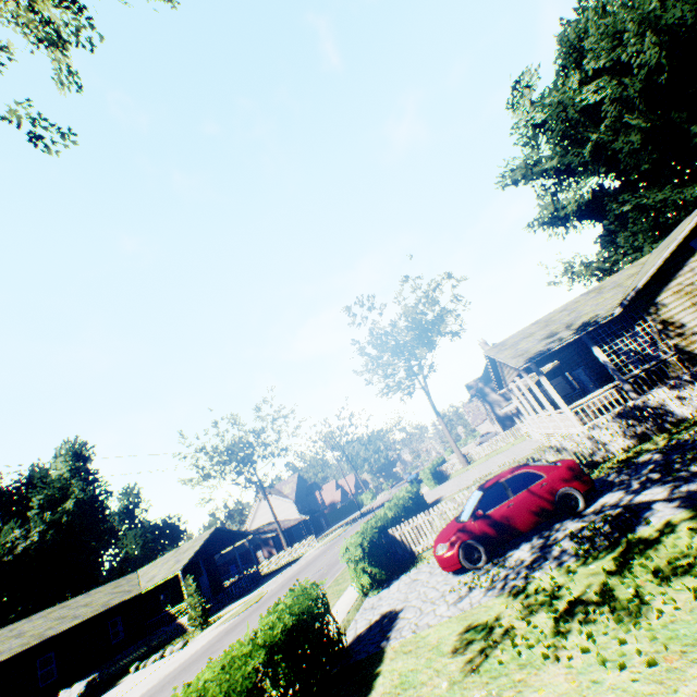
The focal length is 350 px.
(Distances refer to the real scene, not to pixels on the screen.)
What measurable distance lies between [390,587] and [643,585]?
8385 millimetres

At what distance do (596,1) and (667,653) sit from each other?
174ft

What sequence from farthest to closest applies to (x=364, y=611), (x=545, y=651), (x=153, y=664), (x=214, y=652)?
(x=153, y=664), (x=214, y=652), (x=364, y=611), (x=545, y=651)

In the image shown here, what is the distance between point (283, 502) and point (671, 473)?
2416 inches

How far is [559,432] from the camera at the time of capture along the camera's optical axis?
17578 mm

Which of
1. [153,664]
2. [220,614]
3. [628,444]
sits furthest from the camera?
[220,614]

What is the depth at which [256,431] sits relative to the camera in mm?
47062

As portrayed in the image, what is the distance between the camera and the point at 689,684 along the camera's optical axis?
3598mm

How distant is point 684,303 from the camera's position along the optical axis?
14531 millimetres

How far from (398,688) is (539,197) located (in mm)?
59186

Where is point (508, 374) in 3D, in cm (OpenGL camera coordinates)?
(979, -157, -2139)

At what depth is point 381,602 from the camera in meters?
10.8

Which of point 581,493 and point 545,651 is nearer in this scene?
point 545,651

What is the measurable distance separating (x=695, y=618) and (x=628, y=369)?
59.0 feet

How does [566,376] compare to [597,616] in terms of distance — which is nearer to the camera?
[597,616]

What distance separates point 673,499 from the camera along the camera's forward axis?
743cm

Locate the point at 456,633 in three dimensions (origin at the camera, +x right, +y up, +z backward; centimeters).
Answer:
(214, -561, -687)

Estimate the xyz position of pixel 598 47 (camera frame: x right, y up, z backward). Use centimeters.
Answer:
(2356, 2838, -3284)

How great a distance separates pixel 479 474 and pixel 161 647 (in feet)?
94.0

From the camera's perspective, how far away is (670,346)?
14.6m

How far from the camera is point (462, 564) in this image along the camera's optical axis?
33.2 feet

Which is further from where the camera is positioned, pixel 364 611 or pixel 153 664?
pixel 153 664

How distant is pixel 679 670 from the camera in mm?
3801
